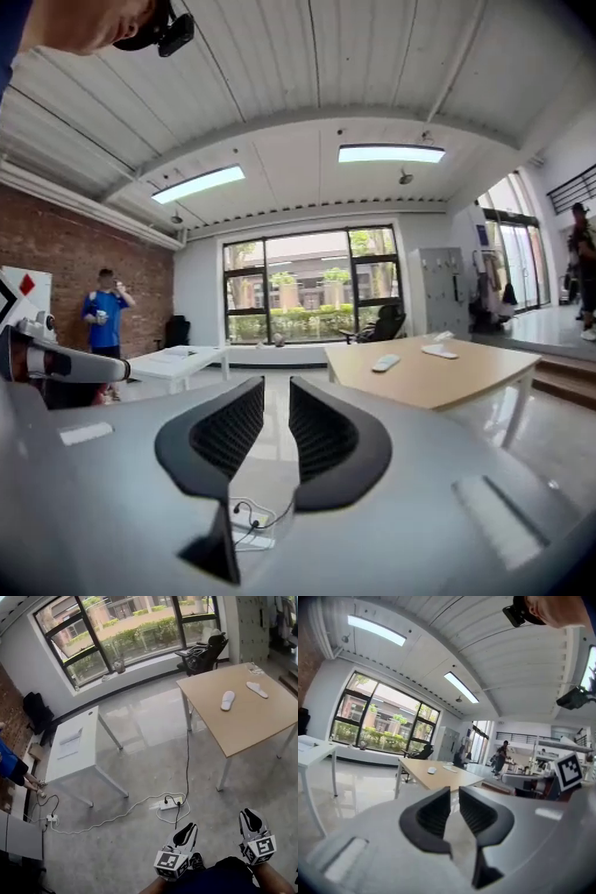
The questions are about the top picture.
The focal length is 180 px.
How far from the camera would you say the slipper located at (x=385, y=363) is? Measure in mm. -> 843 mm or so.
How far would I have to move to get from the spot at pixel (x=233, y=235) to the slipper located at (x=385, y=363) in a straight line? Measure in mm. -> 3224 mm or so.
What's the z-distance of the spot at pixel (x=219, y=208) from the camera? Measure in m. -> It's roughly 2.562 m from the lens.
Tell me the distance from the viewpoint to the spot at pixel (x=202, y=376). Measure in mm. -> The depth is 2508 mm.
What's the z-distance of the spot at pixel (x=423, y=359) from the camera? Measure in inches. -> Maybe 33.3 in.
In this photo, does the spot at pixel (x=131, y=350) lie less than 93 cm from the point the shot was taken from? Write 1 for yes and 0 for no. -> 0
